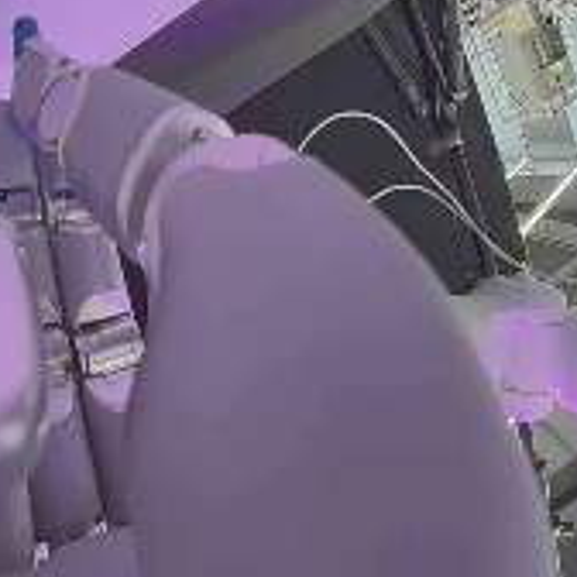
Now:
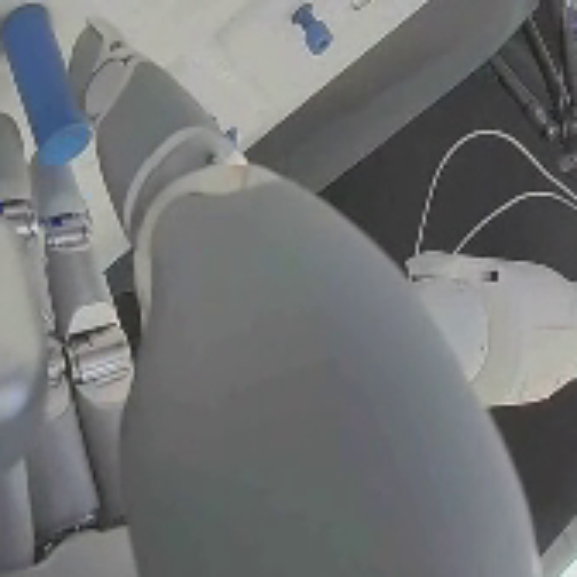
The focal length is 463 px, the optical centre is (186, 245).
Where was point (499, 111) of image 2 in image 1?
[369, 81]
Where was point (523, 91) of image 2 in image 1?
[396, 63]
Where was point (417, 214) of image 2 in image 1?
hidden
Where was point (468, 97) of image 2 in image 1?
[336, 62]
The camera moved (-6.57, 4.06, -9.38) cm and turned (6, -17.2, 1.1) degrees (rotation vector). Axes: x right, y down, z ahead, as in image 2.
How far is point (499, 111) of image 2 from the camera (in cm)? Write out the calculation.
Same point in image 1: (369, 81)
Lens distortion: too large to triangulate
Estimated depth: about 64.2 cm
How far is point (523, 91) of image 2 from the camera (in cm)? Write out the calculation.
Same point in image 1: (396, 63)
Lens distortion: too large to triangulate
Estimated depth: about 62.0 cm
